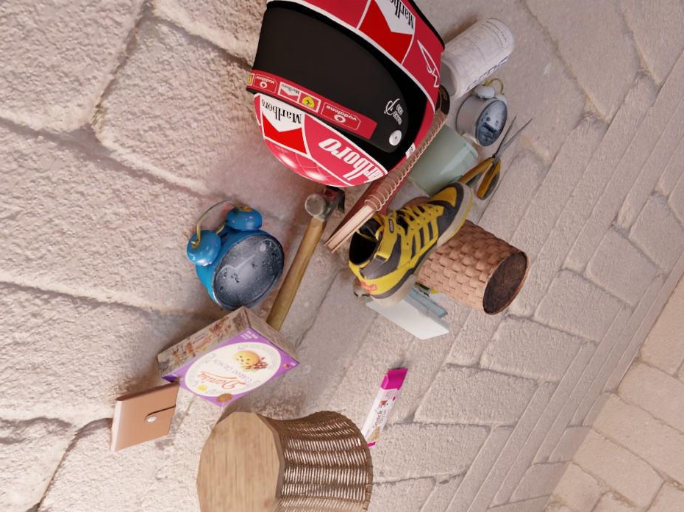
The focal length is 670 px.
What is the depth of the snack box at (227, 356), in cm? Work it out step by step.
Edge pixels: (179, 387), (279, 333)
Real span ≈ 16.1 cm
Apparent span = √((279 − 179)² + (387 − 333)²) = 114 px
Distance = focal length × real span ÷ apparent span = 670 × 16.1 ÷ 114 = 94.6 cm
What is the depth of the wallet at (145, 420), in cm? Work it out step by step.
Edge pixels: (178, 383), (112, 450)
Real span ≈ 13.0 cm
Apparent span = √((178 − 112)² + (450 − 383)²) = 94 px
Distance = focal length × real span ÷ apparent span = 670 × 13.0 ÷ 94 = 92.7 cm
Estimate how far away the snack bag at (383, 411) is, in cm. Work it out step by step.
Edge pixels: (400, 368), (367, 445)
Real span ≈ 17.8 cm
Apparent span = √((400 − 367)² + (445 − 368)²) = 84 px
Distance = focal length × real span ÷ apparent span = 670 × 17.8 ÷ 84 = 142.0 cm
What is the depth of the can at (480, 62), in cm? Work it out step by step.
Edge pixels: (440, 83), (510, 31)
Real span ≈ 13.7 cm
Apparent span = √((510 − 440)² + (83 − 31)²) = 87 px
Distance = focal length × real span ÷ apparent span = 670 × 13.7 ÷ 87 = 105.5 cm
